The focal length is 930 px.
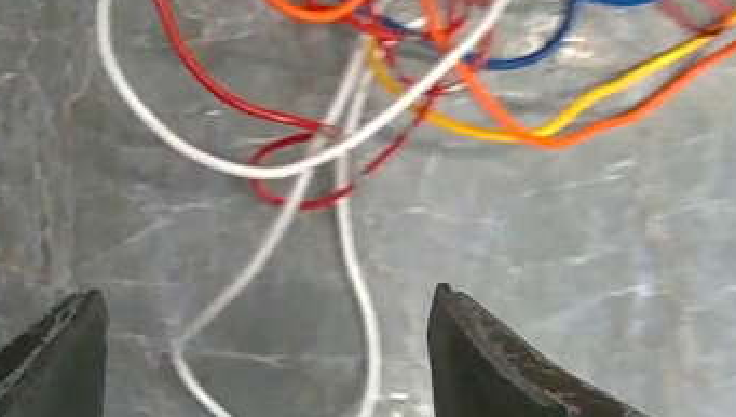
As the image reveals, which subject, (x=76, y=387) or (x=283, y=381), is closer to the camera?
(x=76, y=387)

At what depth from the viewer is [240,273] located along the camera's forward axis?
0.180m

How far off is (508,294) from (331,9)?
0.068m

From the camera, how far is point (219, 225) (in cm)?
17.8

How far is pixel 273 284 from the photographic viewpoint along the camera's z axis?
182 millimetres

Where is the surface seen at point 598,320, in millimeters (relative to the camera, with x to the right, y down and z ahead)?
(47, 23, 198)

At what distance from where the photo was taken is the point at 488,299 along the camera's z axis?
19.2 cm

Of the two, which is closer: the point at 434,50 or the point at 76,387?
the point at 76,387

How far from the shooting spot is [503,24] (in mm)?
187

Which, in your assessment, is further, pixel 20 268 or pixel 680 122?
pixel 680 122

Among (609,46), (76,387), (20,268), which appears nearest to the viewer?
(76,387)

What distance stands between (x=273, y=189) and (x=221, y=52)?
28 mm

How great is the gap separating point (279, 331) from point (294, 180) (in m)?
0.030

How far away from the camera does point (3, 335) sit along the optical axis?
6.74 inches

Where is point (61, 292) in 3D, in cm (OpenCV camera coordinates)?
(-5.9, 1.6, 17.3)

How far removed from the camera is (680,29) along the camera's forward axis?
19.6 centimetres

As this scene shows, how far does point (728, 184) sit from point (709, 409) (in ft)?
0.158

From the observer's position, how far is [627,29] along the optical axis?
7.59 inches

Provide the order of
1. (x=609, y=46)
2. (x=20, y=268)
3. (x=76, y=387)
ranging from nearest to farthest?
(x=76, y=387)
(x=20, y=268)
(x=609, y=46)

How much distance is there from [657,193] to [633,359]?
0.035 meters

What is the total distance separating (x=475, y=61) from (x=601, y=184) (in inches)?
1.45

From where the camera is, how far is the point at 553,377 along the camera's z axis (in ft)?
0.372

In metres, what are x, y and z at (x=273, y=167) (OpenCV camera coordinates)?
(-0.018, -0.008, 0.174)
